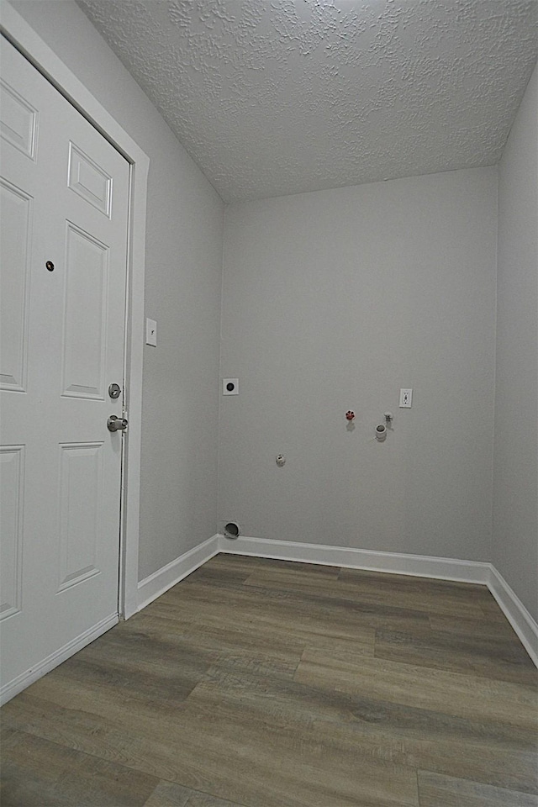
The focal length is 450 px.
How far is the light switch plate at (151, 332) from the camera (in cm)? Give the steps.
Endpoints: (151, 319), (151, 346)
True span ≈ 13.6 cm
Span in the image = 346 - 319 = 27 px
Depth = focal length * true span / span in the image = 450 * 13.6 / 27 = 226.7 cm
